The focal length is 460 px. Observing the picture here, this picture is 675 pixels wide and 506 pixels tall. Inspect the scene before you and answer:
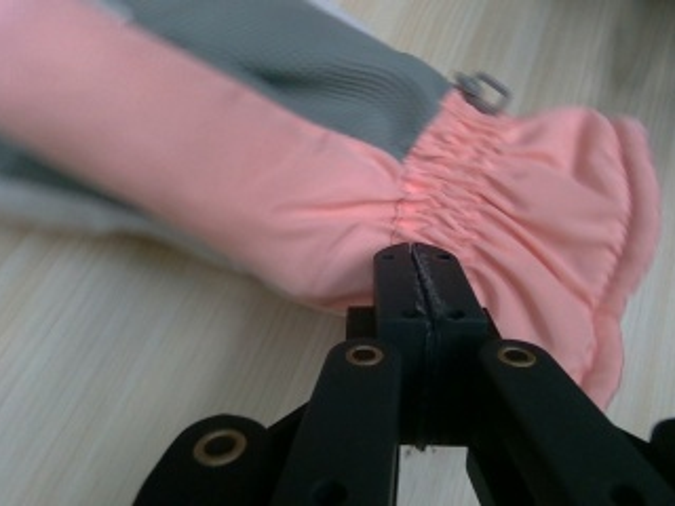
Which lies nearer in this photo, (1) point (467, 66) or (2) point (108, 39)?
(2) point (108, 39)

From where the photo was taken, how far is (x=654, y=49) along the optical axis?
199 mm

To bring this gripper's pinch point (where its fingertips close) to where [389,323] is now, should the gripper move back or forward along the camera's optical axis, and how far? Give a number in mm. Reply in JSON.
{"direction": "back", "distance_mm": 34}

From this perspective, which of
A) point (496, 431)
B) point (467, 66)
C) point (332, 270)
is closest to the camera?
point (496, 431)

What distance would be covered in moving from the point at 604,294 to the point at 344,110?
0.10m

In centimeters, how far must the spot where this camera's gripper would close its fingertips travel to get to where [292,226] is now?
3.4

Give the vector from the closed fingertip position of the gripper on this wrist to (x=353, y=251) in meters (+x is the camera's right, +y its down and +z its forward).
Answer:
(-0.014, -0.008, 0.008)

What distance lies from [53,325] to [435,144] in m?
0.12

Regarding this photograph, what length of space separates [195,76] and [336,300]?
0.07 m

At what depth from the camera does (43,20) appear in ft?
0.39

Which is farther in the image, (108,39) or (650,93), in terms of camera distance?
(650,93)

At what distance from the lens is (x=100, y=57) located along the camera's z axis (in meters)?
0.12

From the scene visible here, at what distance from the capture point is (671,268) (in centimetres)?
16.4

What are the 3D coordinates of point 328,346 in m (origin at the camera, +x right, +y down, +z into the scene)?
(-0.002, 0.026, 0.126)

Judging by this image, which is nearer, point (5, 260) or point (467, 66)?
point (5, 260)

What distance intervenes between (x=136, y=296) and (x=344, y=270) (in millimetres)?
60

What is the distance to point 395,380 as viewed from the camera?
66 millimetres

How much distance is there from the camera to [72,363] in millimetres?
124

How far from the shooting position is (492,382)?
0.212 feet

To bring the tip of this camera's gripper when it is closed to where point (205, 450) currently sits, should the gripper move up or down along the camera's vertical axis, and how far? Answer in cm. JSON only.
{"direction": "down", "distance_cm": 1.7}

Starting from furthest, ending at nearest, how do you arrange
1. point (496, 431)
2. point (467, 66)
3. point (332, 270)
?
1. point (467, 66)
2. point (332, 270)
3. point (496, 431)

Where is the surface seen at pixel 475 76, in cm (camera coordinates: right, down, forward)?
(5.4, -6.9, 17.4)

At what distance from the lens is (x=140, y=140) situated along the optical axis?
117 millimetres

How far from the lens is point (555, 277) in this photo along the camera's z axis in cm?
12.9

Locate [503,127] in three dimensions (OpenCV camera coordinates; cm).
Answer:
(5.6, -4.2, 15.1)

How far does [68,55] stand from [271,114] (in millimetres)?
51

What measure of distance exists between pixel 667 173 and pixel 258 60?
16.6cm
